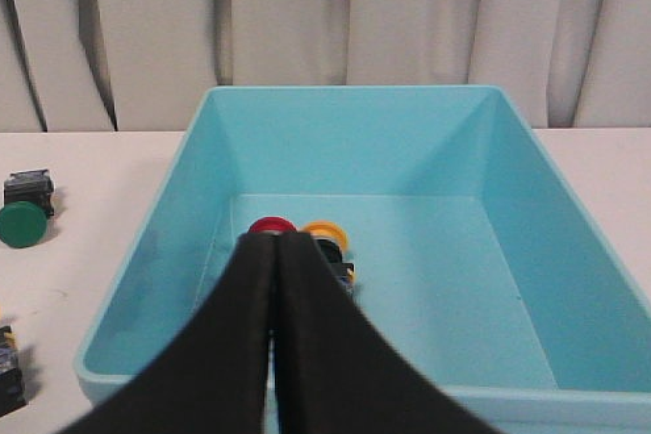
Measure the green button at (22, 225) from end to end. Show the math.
Physical size ≈ 3.8 cm
Edge pixels: (3, 206), (38, 241)
Apparent size = sqrt((38 - 3)^2 + (241 - 206)^2) = 49 px
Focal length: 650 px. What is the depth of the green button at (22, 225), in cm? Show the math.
Distance from the camera = focal length * physical size / apparent size = 650 * 3.8 / 49 = 50.4 cm
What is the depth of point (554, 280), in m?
0.383
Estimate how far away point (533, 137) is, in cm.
43.5
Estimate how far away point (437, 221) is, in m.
0.534
